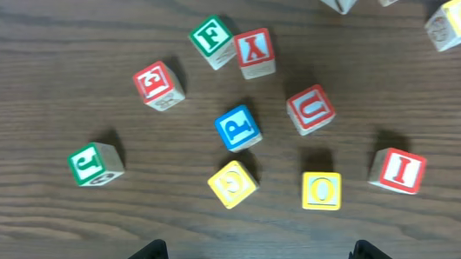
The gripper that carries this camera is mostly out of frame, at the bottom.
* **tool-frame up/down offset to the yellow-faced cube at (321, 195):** 6 cm down.
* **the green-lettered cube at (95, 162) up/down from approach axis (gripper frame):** 4 cm down.
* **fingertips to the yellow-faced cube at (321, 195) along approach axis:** 12 cm.
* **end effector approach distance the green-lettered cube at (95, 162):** 15 cm.
